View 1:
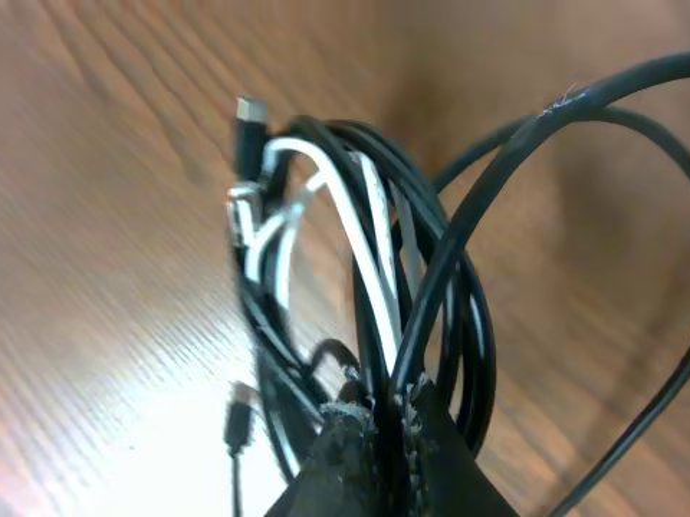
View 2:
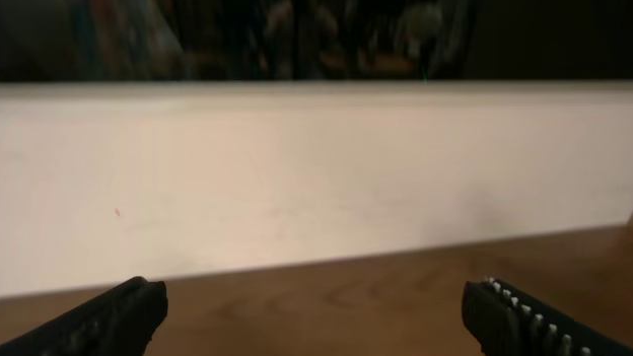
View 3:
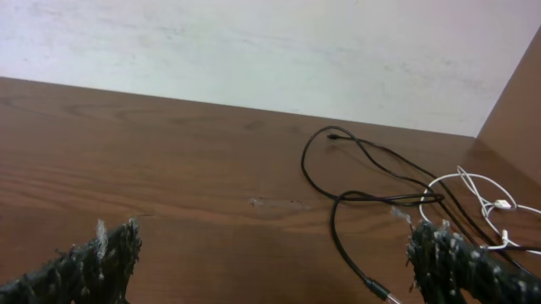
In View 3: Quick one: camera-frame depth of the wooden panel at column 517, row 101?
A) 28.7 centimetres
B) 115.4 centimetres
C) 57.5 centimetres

C)

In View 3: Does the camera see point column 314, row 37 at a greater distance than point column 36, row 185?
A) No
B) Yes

B)

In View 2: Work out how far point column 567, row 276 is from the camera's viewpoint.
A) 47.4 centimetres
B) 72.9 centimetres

B)

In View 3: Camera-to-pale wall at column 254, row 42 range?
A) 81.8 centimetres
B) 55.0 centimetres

B)

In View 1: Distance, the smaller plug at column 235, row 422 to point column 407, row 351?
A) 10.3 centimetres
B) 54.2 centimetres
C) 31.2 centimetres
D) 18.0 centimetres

D)

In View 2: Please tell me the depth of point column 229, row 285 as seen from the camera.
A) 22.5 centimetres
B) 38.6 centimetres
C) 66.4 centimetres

C)

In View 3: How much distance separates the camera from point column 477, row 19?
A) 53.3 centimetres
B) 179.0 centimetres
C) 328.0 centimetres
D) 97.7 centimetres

A)

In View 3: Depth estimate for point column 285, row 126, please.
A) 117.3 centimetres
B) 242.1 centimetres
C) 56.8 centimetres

C)

